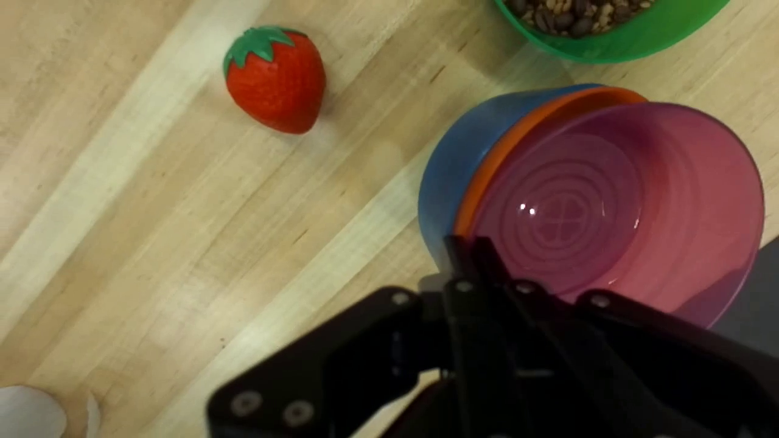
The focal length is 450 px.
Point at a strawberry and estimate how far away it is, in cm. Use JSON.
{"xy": [274, 69], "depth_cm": 18.9}
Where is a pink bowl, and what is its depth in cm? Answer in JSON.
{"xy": [621, 208], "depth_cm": 21.4}
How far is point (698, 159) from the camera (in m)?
0.184
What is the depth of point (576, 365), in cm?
8.8
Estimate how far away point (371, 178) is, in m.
0.254
